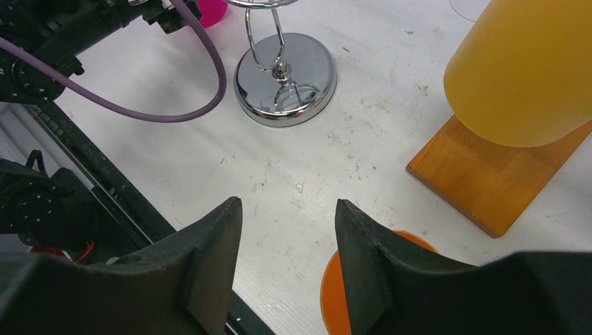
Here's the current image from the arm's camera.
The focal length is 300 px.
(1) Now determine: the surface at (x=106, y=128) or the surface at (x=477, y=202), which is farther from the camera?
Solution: surface at (x=106, y=128)
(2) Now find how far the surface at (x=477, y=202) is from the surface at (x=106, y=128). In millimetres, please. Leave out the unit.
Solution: 521
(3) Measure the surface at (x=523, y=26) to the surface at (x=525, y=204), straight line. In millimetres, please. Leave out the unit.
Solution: 252
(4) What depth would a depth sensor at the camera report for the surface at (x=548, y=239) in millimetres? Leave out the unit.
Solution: 318
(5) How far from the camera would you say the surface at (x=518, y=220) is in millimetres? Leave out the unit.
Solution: 329
